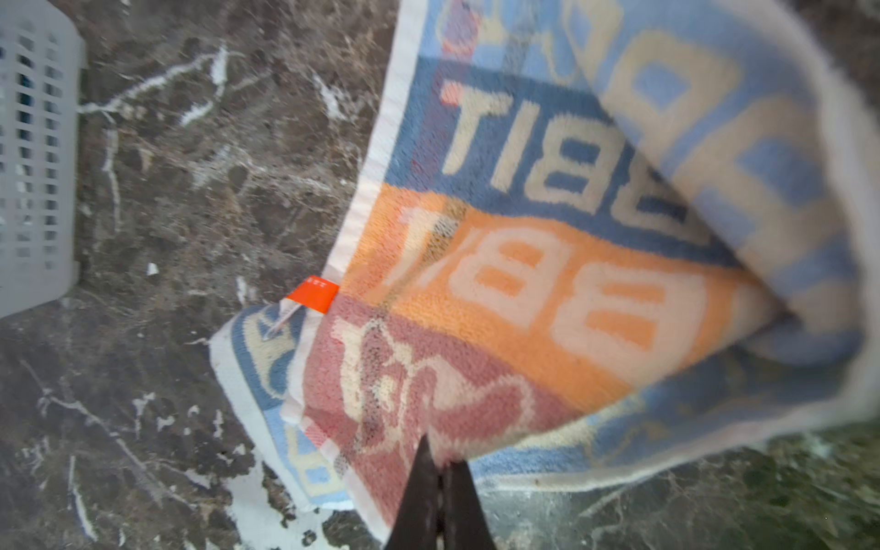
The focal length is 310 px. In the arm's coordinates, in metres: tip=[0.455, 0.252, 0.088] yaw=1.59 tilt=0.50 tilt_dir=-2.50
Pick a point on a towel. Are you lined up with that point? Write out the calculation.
Towel: at (603, 266)
Spot straight below the gripper: (476, 368)
Gap right in the picture ≈ 0.055 m
Gap up in the picture ≈ 0.052 m
Picture right, in the arm's axes = (cos(yaw), sin(yaw)) = (cos(1.59), sin(1.59)) = (-0.019, 1.000)
Picture up, in the arm's axes = (-sin(yaw), cos(yaw)) = (-1.000, -0.019)
Move = gap right × picture right + gap up × picture up = 0.055 × (-0.019, 1.000) + 0.052 × (-1.000, -0.019) = (-0.053, 0.054) m
Target = tip + move = (0.455, 0.252) + (-0.053, 0.054) = (0.402, 0.306) m
Distance to move = √((-0.053)² + 0.054²) = 0.076 m
Lined up (within 0.02 m)? 0.076 ≥ 0.02, so no
